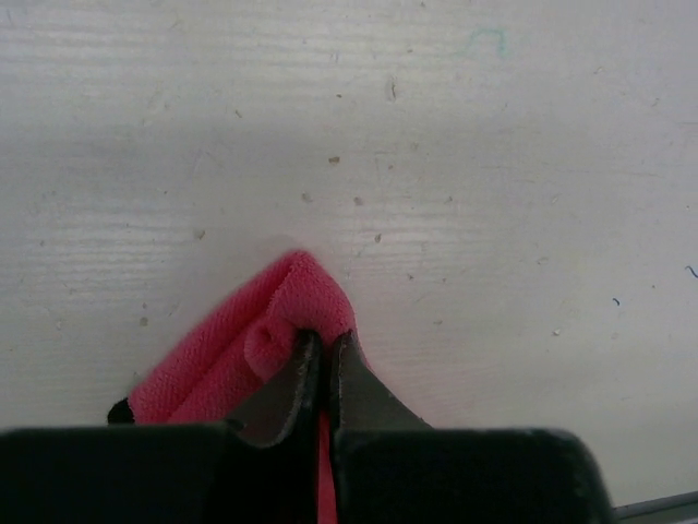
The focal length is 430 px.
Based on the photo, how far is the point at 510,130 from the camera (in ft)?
0.50

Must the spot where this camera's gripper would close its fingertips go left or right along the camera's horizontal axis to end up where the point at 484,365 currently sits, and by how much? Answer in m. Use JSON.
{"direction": "right", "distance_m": 0.063}

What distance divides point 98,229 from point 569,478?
0.463 ft

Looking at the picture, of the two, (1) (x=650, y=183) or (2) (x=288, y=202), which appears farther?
(1) (x=650, y=183)

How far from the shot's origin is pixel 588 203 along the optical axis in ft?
0.55

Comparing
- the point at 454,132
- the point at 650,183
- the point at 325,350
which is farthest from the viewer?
the point at 650,183

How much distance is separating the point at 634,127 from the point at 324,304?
5.37 inches

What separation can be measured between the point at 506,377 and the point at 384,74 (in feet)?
0.44

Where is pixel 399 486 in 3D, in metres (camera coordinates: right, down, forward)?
(0.003, 0.016, 0.031)

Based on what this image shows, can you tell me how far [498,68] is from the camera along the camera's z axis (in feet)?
0.47

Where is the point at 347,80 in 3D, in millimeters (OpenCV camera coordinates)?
(-3, -59, 134)

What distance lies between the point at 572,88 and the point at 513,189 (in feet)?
0.13

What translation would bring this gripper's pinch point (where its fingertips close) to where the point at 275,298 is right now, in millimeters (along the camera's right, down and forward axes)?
(-18, -14, -9)

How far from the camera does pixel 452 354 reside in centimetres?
17.6

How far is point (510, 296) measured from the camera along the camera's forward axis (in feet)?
0.57

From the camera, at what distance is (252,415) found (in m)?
0.08

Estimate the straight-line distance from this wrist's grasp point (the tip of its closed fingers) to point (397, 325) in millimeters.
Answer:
30

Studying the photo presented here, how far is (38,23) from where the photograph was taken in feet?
0.37

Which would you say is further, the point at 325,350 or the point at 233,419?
the point at 325,350

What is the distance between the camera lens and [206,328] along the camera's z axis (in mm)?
145

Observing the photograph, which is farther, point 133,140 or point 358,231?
point 358,231

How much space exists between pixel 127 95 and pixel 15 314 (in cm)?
7.8

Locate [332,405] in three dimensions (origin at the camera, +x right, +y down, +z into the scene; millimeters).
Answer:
(-5, 28, 85)

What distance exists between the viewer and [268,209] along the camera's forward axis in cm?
14.1

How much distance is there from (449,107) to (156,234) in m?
0.11

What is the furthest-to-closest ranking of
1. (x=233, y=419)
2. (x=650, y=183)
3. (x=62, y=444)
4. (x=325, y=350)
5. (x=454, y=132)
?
(x=650, y=183) → (x=454, y=132) → (x=325, y=350) → (x=233, y=419) → (x=62, y=444)

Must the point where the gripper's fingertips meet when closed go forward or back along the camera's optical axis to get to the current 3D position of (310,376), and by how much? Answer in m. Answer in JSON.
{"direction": "back", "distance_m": 0.048}
